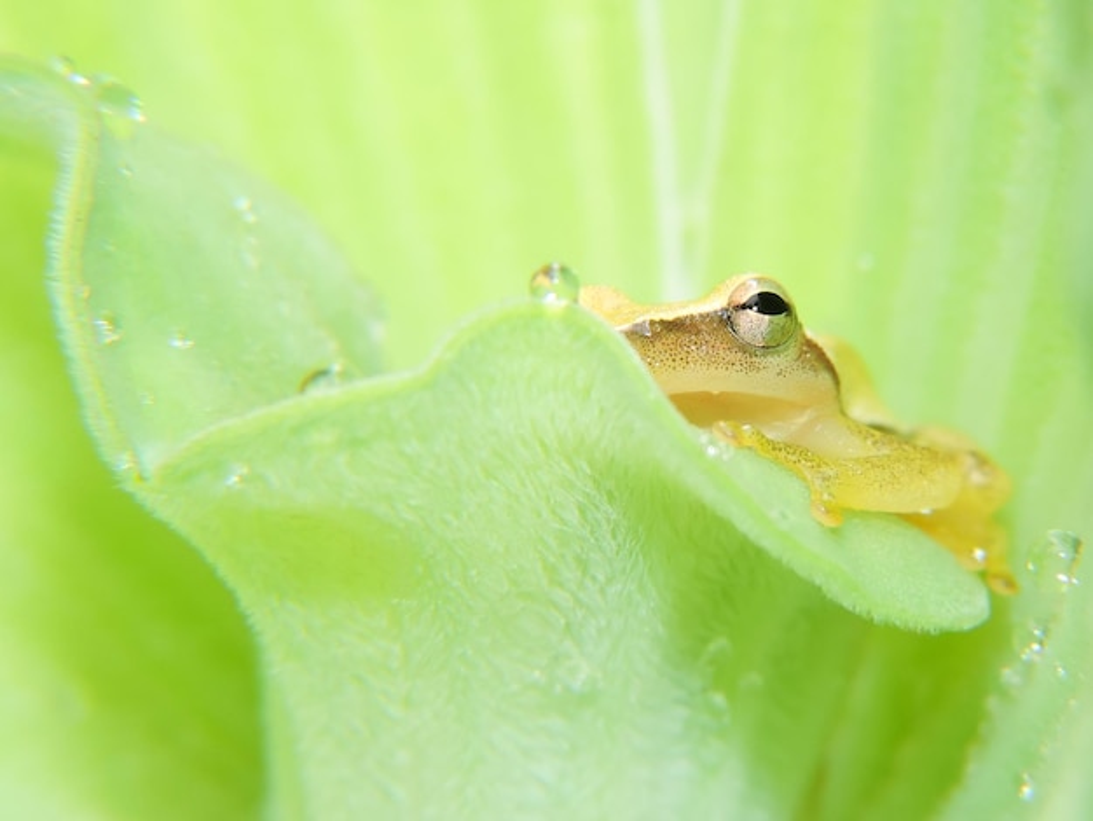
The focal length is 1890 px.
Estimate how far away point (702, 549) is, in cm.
6.5
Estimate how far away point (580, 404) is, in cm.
6.0
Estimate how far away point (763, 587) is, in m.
0.066
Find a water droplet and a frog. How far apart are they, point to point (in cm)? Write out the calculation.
Water droplet: at (1055, 561), depth ≈ 6.7 cm
Frog: at (812, 414), depth ≈ 8.1 cm
Offset in the image plane ≈ 0.8 cm
Depth offset = 8.1 - 6.7 = 1.4 cm
Total distance = sqrt(offset in the image plane^2 + depth offset^2) = sqrt(0.8^2 + 1.4^2) = 1.6 cm
